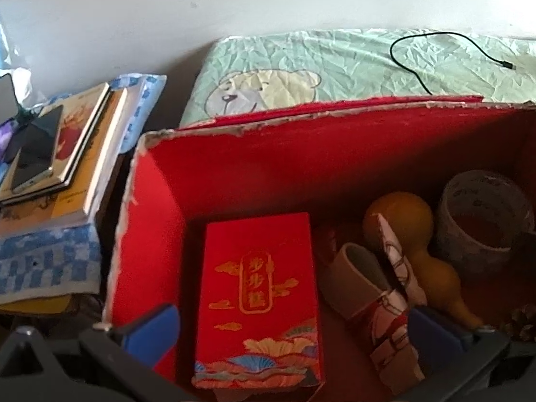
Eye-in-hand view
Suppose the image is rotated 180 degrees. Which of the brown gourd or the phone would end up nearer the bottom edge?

The phone

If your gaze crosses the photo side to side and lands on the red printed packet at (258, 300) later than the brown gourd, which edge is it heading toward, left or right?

Left

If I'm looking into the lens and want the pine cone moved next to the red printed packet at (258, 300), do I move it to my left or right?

Right

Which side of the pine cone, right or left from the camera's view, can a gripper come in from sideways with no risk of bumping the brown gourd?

Right

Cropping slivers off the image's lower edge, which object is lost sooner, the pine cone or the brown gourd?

The pine cone

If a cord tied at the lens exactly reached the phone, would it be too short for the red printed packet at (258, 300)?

No

